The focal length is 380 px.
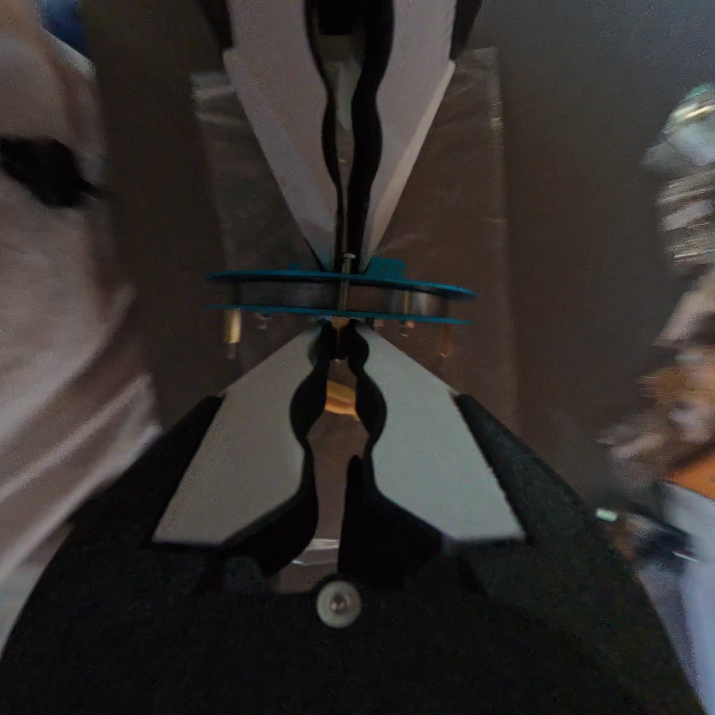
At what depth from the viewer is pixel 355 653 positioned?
0.047 m

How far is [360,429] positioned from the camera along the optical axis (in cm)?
25.2

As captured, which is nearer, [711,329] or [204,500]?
[204,500]

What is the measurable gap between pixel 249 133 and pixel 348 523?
0.817ft

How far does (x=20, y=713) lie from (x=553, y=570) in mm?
73

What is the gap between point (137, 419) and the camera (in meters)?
0.238

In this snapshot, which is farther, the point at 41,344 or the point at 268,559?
the point at 41,344

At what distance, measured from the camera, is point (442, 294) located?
0.436 feet

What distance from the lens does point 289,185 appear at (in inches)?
4.36

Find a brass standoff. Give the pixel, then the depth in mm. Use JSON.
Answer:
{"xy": [339, 339], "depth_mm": 133}

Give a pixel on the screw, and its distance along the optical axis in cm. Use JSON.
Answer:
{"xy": [347, 280], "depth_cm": 11.7}

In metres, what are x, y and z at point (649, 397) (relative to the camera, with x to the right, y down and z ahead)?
(0.217, 0.030, 0.292)

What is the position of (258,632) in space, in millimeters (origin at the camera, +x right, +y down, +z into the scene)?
(-13, 35, 48)

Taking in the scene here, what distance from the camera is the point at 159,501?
68 millimetres

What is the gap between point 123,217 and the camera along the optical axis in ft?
0.682

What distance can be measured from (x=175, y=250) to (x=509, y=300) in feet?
0.696

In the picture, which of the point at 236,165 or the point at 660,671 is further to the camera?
the point at 236,165

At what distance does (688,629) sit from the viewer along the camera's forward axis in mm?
343

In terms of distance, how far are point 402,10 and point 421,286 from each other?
70 millimetres
